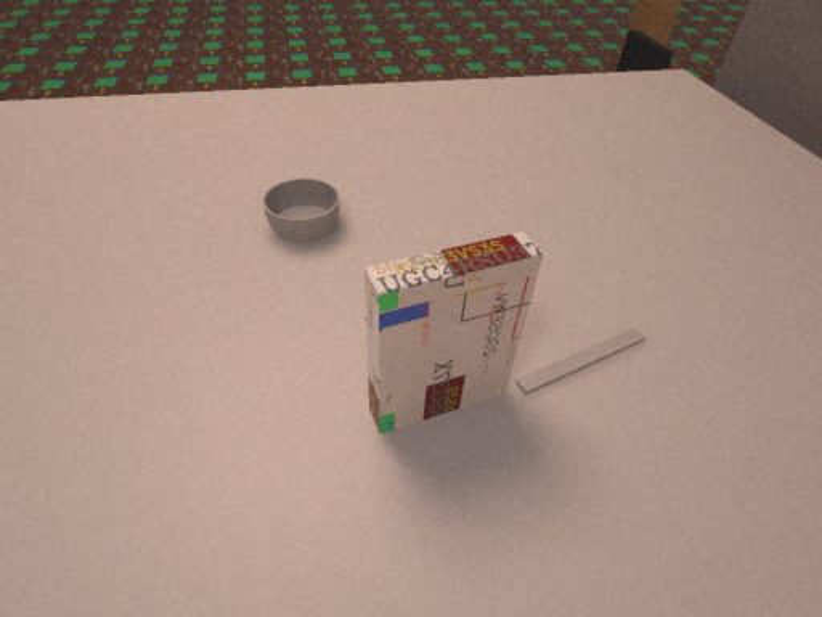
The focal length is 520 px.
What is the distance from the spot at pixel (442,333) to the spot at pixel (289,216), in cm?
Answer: 22.0
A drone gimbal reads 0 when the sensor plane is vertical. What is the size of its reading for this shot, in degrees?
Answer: 45
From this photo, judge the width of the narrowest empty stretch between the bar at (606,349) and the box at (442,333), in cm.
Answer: 1.0
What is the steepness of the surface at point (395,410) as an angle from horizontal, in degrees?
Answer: 90
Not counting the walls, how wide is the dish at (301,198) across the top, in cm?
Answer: 5.3
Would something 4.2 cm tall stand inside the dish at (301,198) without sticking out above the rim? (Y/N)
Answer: N
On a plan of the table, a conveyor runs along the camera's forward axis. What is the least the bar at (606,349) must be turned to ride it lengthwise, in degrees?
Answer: 60
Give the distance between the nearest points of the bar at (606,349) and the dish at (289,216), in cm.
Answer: 17.9
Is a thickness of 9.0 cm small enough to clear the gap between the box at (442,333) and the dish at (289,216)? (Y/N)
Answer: Y
